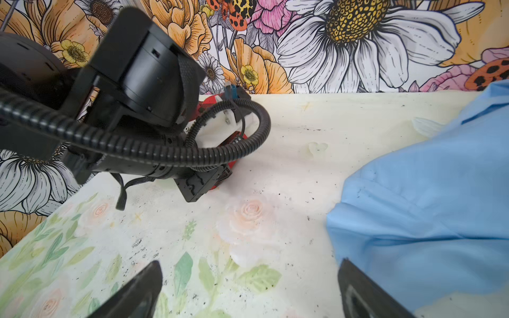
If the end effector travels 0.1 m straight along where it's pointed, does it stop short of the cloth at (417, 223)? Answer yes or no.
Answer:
No.
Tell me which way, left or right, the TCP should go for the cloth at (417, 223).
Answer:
Right.
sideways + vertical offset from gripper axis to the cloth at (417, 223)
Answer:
Right: 0.160 m and down: 0.032 m.
